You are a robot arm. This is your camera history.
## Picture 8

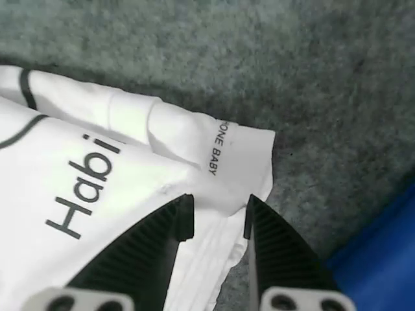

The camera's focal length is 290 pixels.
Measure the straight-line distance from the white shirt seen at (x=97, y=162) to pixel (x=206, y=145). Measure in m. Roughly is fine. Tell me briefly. About 0.05 metres apart.
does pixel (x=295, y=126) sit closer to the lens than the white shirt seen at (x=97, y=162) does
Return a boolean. false
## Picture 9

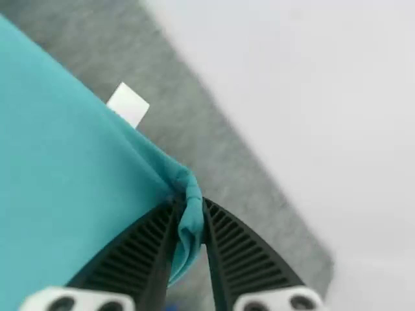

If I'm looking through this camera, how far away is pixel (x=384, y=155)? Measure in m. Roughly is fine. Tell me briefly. It's roughly 0.30 metres from the lens.
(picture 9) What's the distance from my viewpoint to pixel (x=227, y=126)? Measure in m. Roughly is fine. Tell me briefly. Depth: 0.37 metres.
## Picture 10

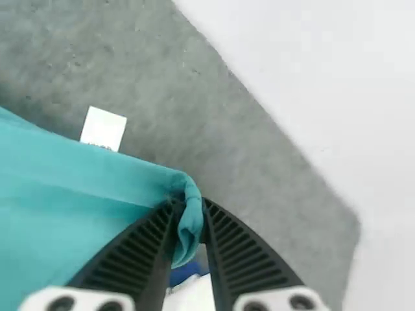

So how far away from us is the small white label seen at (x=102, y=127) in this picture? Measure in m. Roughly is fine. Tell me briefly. Looks like 0.24 metres.
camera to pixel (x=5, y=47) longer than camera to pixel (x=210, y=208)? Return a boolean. true
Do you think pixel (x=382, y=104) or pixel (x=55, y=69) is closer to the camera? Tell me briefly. Pixel (x=55, y=69), it seems.
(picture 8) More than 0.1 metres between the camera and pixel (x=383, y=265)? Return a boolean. true
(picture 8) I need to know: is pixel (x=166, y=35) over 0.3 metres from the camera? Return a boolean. false
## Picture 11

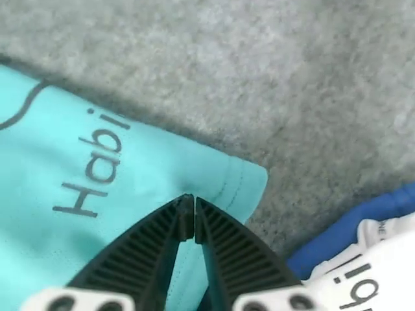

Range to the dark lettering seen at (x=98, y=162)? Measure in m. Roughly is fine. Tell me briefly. That's 0.13 metres.
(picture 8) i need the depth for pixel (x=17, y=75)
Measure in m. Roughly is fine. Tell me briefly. That's 0.13 metres.
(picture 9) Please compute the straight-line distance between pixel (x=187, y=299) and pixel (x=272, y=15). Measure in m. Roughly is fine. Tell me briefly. That's roughly 0.28 metres.
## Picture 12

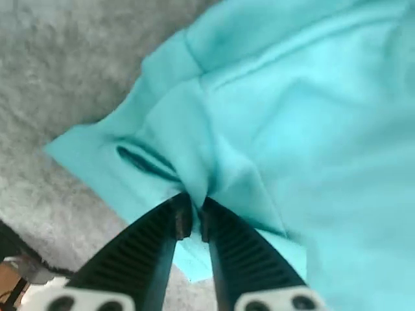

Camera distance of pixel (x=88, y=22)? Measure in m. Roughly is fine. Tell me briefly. The depth is 0.09 metres.
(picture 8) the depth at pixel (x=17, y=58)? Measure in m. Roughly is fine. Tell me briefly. 0.14 metres.
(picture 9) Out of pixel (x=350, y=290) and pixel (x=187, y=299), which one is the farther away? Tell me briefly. Pixel (x=350, y=290) lies farther out.
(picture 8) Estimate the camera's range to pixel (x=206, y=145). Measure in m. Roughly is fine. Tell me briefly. Depth: 0.13 metres.
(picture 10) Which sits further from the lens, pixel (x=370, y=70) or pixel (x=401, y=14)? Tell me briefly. Probably pixel (x=370, y=70).
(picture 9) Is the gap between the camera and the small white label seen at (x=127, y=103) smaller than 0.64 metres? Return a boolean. true
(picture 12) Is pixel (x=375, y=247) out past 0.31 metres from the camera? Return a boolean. false
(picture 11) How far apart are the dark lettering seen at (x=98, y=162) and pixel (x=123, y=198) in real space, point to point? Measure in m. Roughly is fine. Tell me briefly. The distance is about 0.02 metres.
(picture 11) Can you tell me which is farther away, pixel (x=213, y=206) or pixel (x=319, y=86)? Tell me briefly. That would be pixel (x=319, y=86).
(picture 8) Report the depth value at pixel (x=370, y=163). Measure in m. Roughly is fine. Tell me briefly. Its depth is about 0.16 metres.
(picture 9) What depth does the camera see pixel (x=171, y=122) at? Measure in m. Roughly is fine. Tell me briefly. It's about 0.31 metres away.
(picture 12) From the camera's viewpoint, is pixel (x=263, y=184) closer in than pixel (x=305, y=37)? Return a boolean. false
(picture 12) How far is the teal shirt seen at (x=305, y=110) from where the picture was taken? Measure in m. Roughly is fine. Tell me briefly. 0.10 metres or so.
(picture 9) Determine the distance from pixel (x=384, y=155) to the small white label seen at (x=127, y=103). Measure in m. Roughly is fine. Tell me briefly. 0.26 metres
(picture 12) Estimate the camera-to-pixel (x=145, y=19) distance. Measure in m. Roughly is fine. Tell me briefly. Estimated at 0.09 metres.
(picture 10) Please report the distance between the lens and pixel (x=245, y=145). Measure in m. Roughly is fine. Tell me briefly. Roughly 0.35 metres.
